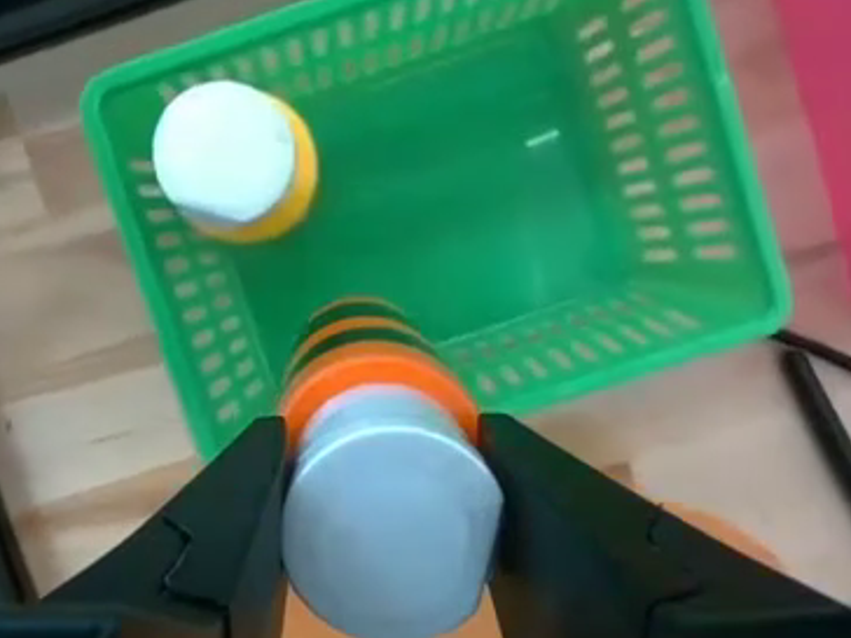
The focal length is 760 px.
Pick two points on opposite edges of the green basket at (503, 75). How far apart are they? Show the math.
Actual size ≈ 15.1 cm
Edges: (146, 292), (735, 100)
Apparent size = √((735 − 146)² + (292 − 100)²) = 620 px
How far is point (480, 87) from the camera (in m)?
0.23
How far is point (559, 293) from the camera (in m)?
0.24
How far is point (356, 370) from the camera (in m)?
0.11
